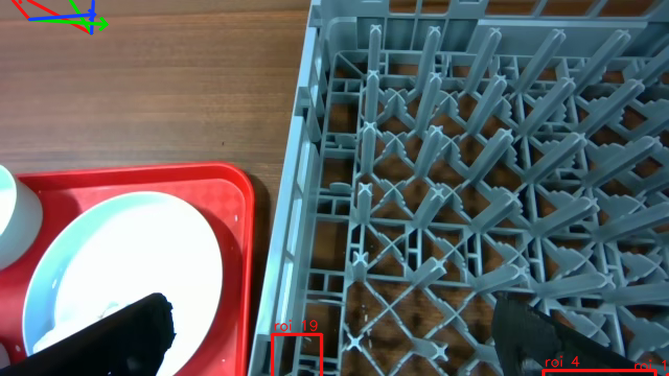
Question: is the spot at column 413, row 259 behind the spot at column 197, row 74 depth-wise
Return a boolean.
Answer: False

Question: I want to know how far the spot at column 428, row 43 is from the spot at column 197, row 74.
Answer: 282 mm.

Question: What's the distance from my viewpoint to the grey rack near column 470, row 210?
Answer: 323 mm.

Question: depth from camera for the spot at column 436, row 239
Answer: 303 mm.

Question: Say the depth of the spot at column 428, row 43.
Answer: 309 mm.

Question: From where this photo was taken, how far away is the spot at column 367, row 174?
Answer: 338 mm.

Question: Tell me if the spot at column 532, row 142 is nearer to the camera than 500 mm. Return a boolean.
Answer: True

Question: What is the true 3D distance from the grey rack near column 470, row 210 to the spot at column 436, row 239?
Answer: 51 mm.

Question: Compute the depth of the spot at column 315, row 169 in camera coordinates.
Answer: 314 mm.

